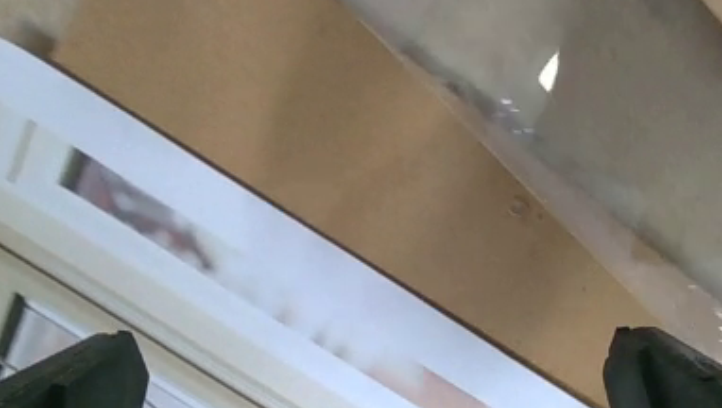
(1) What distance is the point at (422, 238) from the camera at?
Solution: It's 7.3 in away.
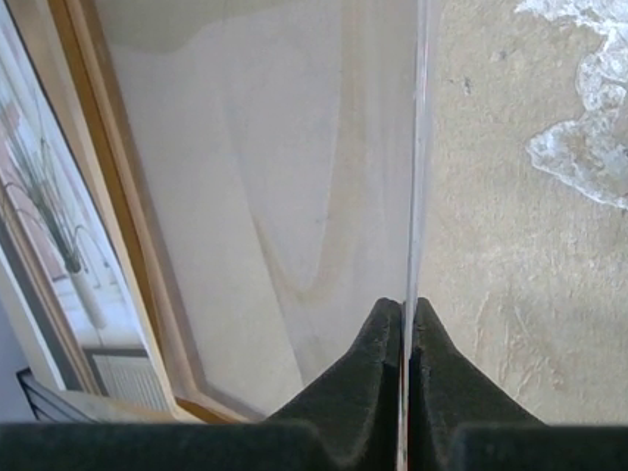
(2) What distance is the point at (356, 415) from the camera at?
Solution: It's 3.2 in away.
